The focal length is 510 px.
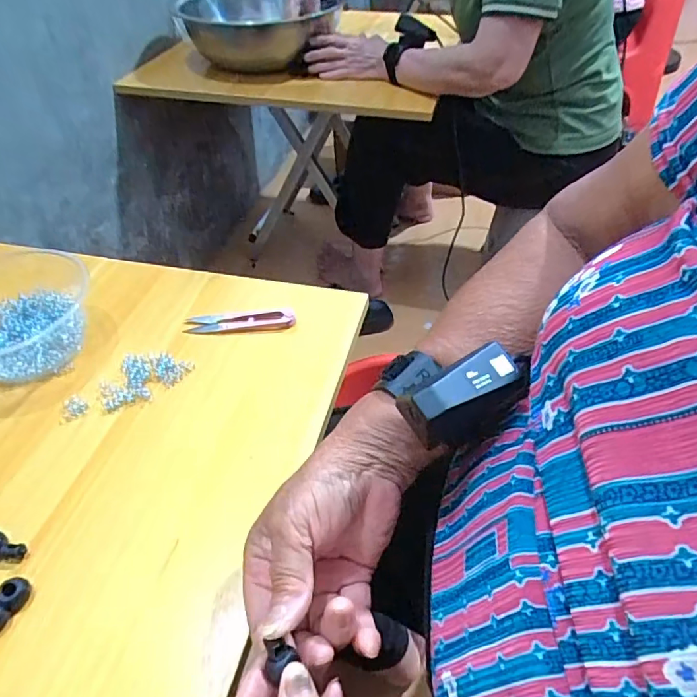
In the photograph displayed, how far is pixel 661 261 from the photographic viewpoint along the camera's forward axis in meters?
0.190

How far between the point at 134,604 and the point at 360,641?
148mm

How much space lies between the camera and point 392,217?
1.522 meters

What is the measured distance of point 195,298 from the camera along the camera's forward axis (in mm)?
512

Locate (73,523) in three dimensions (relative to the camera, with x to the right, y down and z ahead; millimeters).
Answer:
(-192, 122, 364)

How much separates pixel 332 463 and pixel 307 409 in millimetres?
136

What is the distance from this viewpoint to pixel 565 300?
9.17 inches

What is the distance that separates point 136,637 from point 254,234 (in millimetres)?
1118

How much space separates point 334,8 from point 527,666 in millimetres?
1149

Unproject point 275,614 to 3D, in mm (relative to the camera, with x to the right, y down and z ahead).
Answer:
(-37, 134, 263)

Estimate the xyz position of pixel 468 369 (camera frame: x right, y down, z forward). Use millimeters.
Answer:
(66, 12, 281)

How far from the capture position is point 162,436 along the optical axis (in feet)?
1.353

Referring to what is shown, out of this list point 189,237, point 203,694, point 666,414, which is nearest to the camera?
point 666,414

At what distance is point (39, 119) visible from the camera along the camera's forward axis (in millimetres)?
791

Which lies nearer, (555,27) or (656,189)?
(656,189)

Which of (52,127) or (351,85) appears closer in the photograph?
(52,127)

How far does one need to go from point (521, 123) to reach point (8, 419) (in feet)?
2.866

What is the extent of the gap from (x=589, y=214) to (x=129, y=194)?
0.943m

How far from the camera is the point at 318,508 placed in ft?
0.942

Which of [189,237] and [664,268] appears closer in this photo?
[664,268]

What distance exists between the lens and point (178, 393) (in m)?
0.436

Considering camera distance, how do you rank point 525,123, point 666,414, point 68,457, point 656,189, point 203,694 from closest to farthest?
1. point 666,414
2. point 656,189
3. point 203,694
4. point 68,457
5. point 525,123

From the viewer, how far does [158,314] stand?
0.503 m
